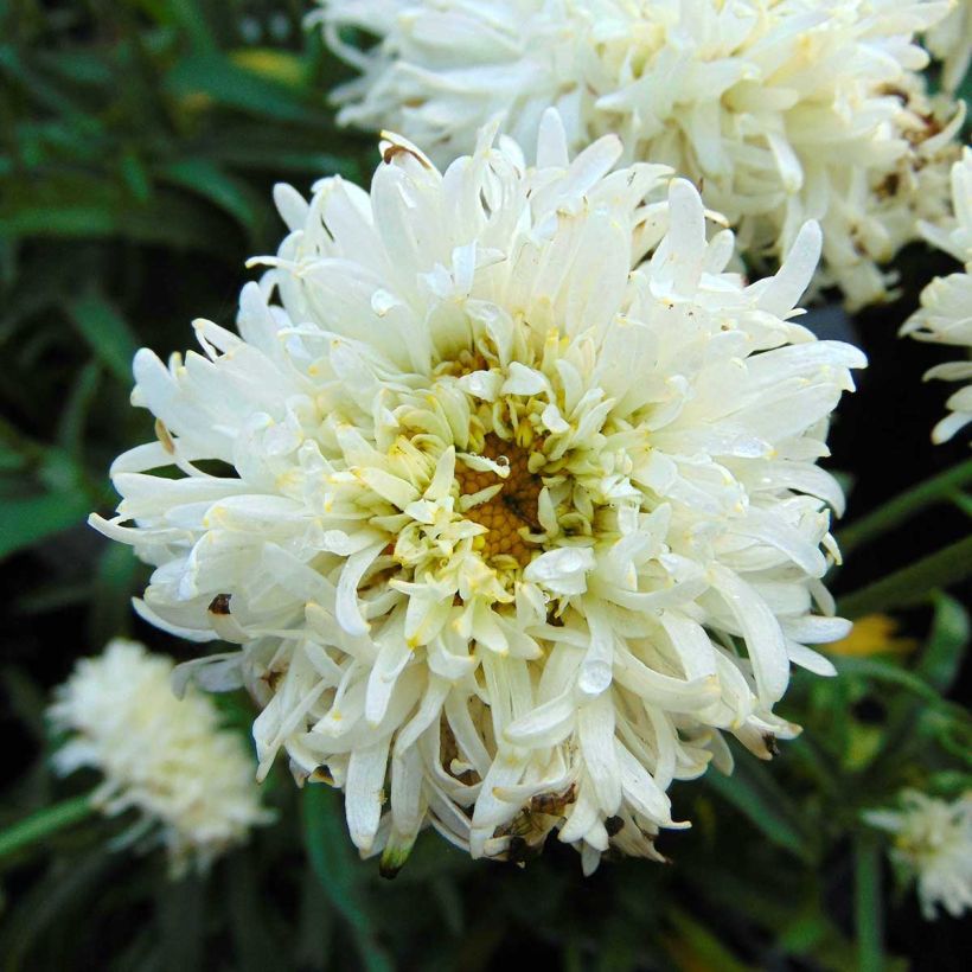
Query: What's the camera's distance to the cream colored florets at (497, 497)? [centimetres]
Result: Maybe 18.3 centimetres.
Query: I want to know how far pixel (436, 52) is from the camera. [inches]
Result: About 8.4 inches from the camera.
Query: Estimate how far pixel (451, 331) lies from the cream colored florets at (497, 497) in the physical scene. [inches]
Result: ~0.8 inches
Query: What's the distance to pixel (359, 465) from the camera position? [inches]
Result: It's 6.8 inches away.
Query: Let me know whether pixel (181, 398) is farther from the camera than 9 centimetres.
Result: Yes.
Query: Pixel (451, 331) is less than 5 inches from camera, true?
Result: No.
